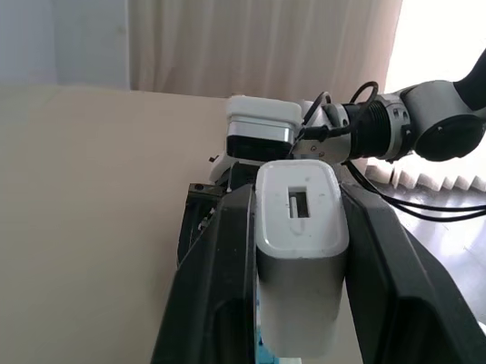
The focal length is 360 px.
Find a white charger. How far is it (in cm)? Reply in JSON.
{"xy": [302, 239], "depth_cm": 8.2}
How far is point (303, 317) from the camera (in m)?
0.092
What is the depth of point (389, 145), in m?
0.342
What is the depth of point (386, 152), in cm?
34.9
